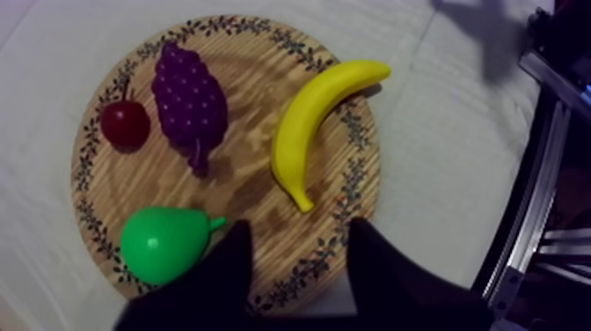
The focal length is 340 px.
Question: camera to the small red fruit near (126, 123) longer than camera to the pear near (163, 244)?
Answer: yep

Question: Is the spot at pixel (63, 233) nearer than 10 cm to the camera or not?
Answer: nope

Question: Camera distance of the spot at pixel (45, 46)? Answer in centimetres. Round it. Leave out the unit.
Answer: 38

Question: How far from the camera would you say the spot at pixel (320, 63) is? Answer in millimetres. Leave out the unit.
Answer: 338

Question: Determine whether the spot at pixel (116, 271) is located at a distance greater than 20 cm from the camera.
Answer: yep

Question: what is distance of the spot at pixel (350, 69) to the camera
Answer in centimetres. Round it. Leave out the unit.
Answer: 30

